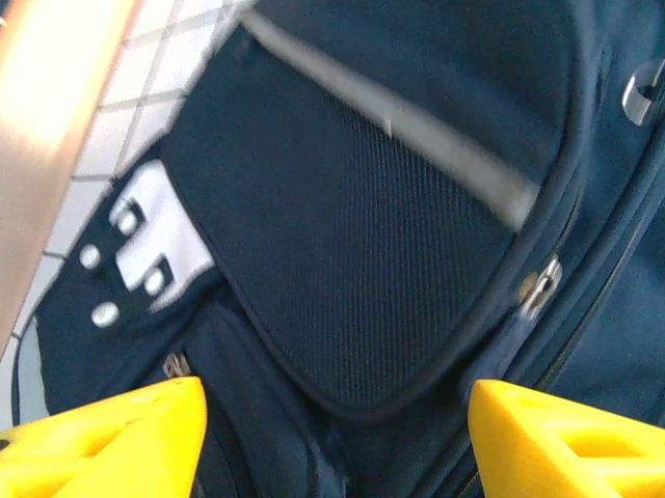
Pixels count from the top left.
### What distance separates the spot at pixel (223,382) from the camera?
Roughly 7 in from the viewpoint.

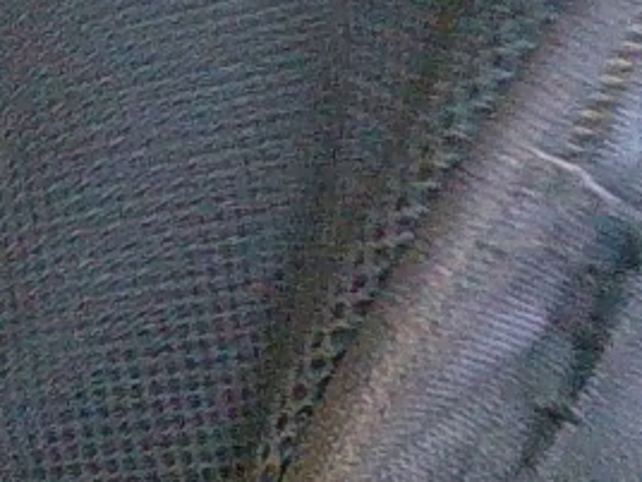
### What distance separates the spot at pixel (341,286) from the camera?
Roughly 4 in from the viewpoint.

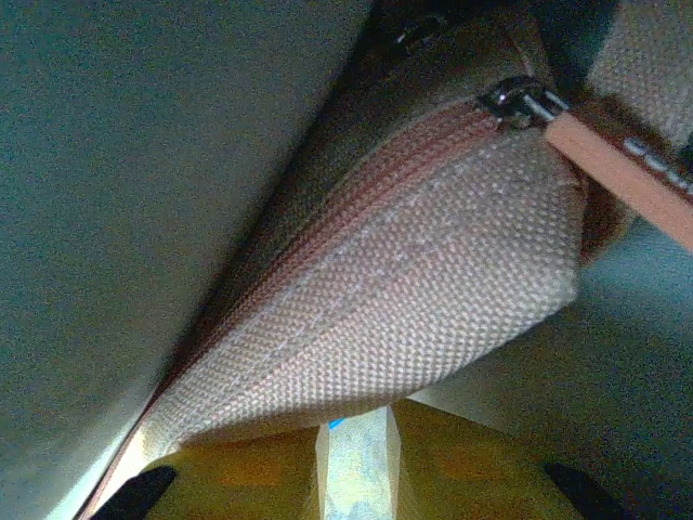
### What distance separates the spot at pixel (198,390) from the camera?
Roughly 3 in from the viewpoint.

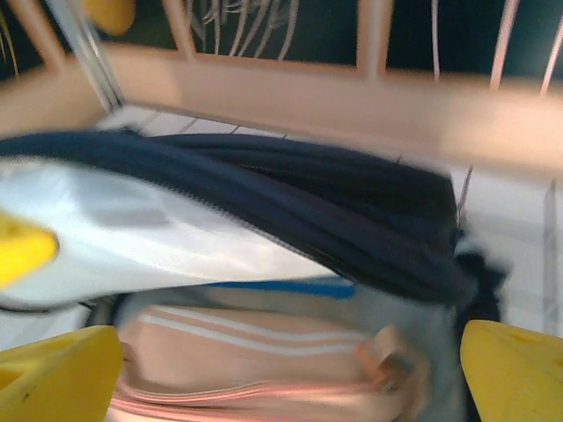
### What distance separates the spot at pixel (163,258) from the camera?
Roughly 6 in from the viewpoint.

